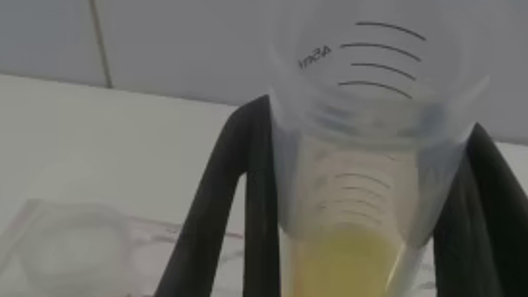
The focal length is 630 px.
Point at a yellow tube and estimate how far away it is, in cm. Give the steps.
Pixel: (367, 164)
Endpoints: (274, 156), (461, 156)
Size in pixels = 461 - 274 = 187 px
True size: about 3.1 cm
Depth = focal length * true size / size in pixels = 630 * 3.1 / 187 = 10.4 cm
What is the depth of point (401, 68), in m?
0.120
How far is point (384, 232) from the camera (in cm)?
10.6
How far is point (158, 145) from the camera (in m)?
0.405
